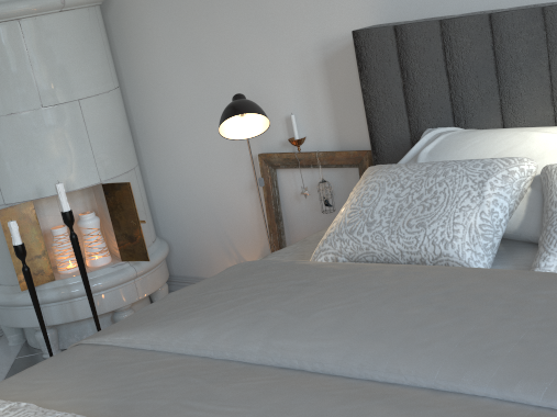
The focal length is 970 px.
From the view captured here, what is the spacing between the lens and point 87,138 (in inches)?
147

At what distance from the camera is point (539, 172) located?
236cm

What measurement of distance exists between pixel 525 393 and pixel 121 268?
2536 mm

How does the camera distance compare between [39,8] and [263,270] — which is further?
[39,8]

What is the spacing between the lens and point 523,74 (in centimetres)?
276

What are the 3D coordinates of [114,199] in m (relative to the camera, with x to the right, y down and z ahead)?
(-0.62, -0.03, 3.77)

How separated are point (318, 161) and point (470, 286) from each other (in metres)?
1.71

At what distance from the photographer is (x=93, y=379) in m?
1.98

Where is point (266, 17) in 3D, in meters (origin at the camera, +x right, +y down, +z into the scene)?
(-0.04, -0.68, 3.57)

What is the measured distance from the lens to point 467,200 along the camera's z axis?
2268 millimetres

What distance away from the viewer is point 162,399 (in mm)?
1780

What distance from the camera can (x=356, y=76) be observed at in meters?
3.37

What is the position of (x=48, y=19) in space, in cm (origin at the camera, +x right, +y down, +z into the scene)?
(-81, -66, 362)

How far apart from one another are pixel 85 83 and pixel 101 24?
0.29m

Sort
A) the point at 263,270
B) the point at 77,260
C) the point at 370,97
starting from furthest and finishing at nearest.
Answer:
the point at 77,260, the point at 370,97, the point at 263,270

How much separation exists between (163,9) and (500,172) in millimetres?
2001

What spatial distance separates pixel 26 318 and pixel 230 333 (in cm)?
203

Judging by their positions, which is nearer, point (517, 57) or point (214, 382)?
point (214, 382)

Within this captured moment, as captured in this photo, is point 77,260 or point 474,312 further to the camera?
point 77,260

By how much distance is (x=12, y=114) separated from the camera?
3.62 meters

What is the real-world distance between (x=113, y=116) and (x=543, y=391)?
2.66 meters

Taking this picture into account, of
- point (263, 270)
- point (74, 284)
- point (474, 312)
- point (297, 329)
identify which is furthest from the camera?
point (74, 284)

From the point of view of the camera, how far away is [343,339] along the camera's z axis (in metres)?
1.79
